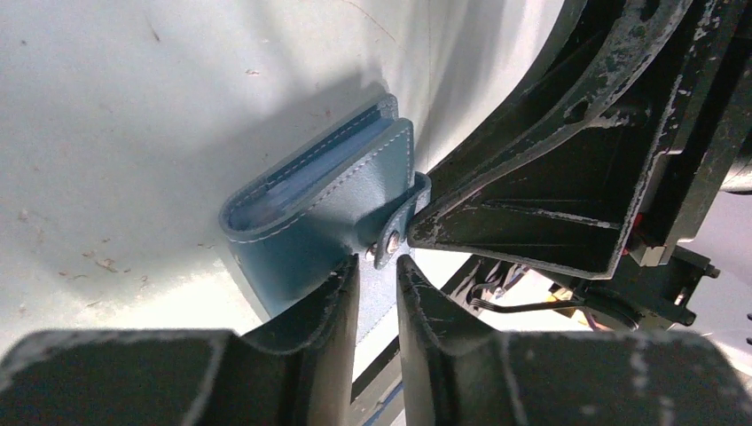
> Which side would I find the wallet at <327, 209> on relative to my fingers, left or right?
left
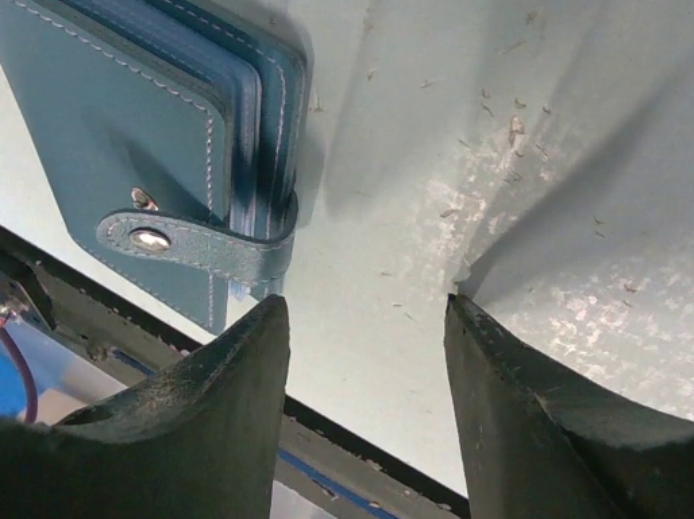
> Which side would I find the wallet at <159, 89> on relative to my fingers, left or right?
left
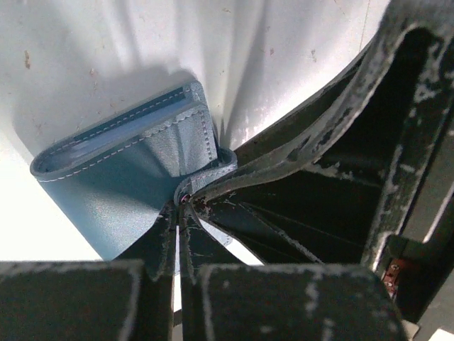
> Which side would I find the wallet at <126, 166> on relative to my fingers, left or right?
left
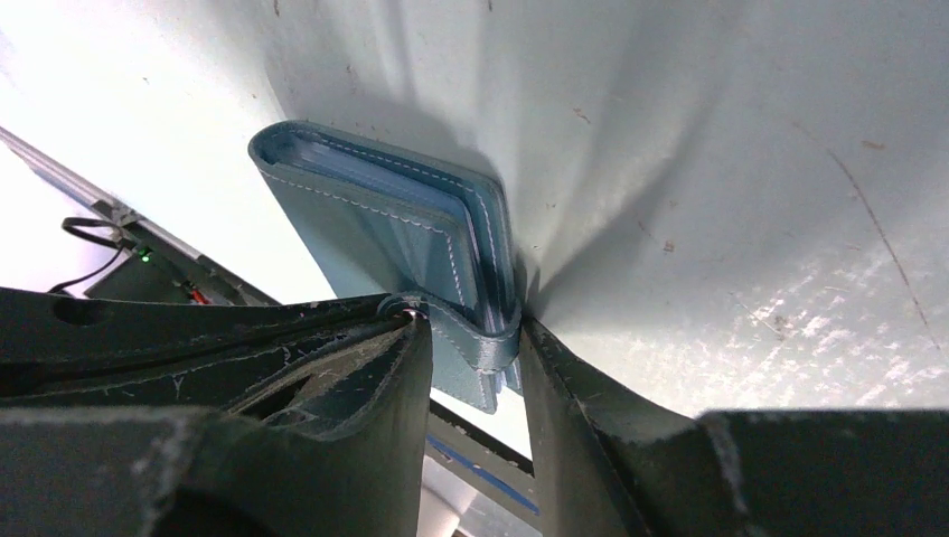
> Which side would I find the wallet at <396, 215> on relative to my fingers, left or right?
left
